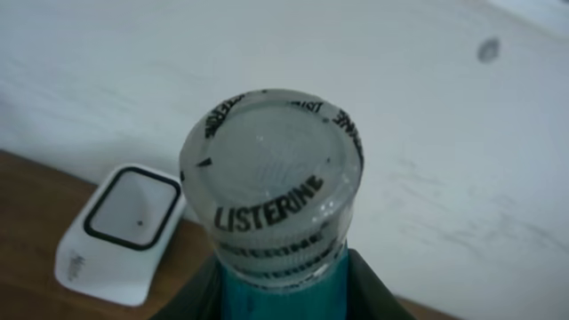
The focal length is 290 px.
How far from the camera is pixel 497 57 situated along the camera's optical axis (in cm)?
26.0

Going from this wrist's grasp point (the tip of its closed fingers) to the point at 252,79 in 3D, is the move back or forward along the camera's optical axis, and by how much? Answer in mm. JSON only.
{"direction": "forward", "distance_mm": 207}

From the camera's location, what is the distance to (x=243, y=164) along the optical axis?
6.1cm

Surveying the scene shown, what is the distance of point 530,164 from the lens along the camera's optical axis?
30.8cm

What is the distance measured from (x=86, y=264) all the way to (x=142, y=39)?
0.23m

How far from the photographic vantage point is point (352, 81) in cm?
28.9

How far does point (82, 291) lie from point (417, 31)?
406mm

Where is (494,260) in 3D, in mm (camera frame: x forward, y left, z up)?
(383, -285, -135)

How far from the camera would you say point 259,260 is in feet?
0.19

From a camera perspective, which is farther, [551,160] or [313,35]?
[551,160]

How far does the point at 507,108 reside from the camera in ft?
0.92

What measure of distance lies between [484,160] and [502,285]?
0.726 feet

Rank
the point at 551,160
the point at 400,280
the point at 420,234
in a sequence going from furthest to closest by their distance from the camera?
the point at 400,280 > the point at 420,234 > the point at 551,160

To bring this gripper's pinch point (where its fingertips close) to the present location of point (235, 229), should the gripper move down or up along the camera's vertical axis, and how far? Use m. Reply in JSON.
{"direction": "up", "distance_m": 0.021}

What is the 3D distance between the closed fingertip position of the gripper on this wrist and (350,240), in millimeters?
330

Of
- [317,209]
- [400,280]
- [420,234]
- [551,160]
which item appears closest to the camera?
[317,209]

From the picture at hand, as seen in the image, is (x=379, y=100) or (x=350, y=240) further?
(x=350, y=240)

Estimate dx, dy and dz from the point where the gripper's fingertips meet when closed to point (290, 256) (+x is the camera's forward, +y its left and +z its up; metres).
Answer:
(-0.036, -0.002, 0.015)

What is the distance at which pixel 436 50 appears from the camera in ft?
0.87

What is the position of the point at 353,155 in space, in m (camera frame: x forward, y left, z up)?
(0.061, -0.015, 0.001)

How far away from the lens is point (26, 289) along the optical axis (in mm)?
276

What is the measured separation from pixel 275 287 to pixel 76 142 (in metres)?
0.42

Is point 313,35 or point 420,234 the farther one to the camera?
point 420,234

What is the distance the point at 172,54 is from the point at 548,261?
0.53 meters

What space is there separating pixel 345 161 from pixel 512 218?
1.300 feet

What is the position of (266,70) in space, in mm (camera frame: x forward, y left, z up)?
(296, 16, 91)

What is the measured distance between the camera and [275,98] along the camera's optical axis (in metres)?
0.07
